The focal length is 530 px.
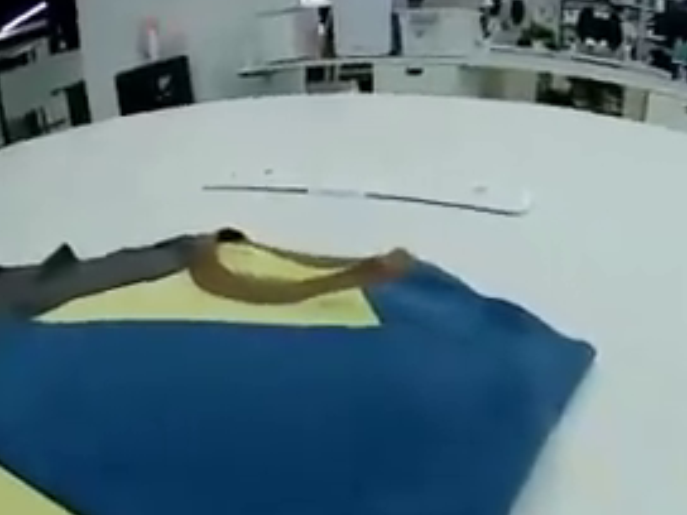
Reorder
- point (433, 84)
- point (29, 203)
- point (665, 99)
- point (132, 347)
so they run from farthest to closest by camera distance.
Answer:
point (433, 84) > point (665, 99) > point (29, 203) > point (132, 347)

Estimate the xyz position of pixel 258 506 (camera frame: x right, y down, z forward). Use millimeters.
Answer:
(-27, 74, 147)

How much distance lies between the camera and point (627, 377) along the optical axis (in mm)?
198

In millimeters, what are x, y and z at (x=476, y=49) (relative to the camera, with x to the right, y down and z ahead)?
(579, -1038, 2388)

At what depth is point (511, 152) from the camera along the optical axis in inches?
21.85

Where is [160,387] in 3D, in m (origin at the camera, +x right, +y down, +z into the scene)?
(-0.078, 0.051, 0.212)

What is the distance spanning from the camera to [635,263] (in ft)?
0.984

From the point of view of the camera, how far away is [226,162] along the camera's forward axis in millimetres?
593

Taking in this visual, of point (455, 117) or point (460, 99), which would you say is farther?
point (460, 99)

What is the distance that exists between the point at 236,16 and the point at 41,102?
393.4 cm

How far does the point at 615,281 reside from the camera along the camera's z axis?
0.911 feet

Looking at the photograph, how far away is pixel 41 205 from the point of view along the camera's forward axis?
59.5 cm

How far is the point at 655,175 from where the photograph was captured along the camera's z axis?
50.3 cm

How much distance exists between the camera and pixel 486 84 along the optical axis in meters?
2.502

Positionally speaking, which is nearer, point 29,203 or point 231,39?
point 29,203

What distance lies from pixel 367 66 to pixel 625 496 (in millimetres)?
2409

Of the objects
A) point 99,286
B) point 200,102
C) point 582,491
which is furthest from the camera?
point 200,102

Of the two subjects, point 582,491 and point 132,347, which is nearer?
point 582,491

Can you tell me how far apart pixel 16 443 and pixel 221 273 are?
0.488 ft

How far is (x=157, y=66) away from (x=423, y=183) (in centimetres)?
249.5

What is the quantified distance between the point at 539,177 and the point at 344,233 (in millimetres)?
215

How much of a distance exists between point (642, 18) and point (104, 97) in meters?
5.283

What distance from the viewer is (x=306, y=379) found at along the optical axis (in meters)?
0.206
